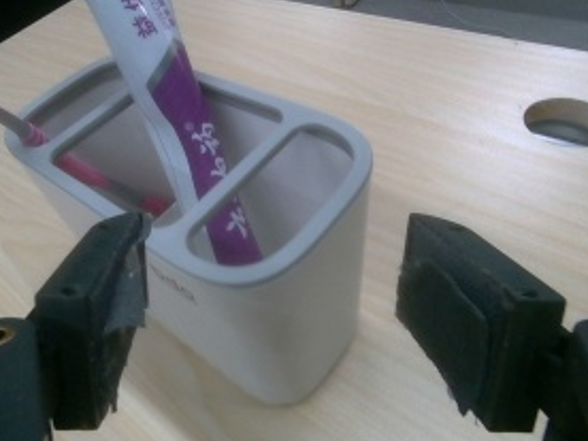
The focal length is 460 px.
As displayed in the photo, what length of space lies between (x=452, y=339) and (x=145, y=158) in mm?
172

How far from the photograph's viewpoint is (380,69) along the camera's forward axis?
0.38 meters

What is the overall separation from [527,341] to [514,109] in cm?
29.9

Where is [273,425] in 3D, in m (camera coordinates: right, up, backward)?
(-0.010, -0.093, -0.211)

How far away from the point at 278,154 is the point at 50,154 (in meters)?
0.09

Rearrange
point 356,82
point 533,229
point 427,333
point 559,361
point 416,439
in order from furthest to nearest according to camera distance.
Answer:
1. point 356,82
2. point 533,229
3. point 416,439
4. point 427,333
5. point 559,361

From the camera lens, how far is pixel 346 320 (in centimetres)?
20.1

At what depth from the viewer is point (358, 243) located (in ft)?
0.55

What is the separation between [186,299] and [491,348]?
10.2cm

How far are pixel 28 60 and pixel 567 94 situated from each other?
0.48 meters

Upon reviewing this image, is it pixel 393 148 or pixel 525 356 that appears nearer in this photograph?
pixel 525 356

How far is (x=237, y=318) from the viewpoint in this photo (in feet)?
0.47

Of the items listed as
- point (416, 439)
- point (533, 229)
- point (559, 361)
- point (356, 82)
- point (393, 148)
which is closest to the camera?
point (559, 361)

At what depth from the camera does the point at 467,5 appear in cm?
168.3

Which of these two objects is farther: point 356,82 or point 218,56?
point 218,56

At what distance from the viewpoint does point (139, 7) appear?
0.16m

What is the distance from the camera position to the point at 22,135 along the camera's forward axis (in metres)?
0.17

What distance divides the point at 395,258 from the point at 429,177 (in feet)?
0.22

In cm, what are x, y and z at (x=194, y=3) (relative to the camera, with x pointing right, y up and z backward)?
(-10.7, 23.5, -48.6)

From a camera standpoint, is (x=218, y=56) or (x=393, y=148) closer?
(x=393, y=148)

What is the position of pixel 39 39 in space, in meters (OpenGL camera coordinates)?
(-0.279, 0.199, -0.470)

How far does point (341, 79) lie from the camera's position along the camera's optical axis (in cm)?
37.4

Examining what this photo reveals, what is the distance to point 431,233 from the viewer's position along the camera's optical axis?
0.09 metres
